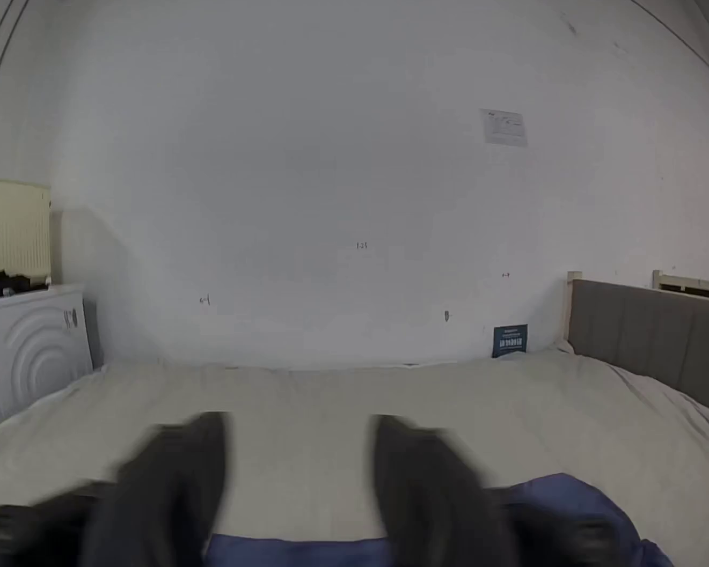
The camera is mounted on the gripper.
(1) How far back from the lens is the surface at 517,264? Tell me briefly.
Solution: Around 1.211m.
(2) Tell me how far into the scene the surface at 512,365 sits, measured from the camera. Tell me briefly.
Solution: 1.058m from the camera.
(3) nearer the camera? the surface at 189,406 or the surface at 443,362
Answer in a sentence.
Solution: The surface at 189,406 sits closer.
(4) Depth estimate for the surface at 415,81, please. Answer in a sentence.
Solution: The depth is 1.117m.
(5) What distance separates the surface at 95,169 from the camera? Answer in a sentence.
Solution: It's roughly 1.062m from the lens.
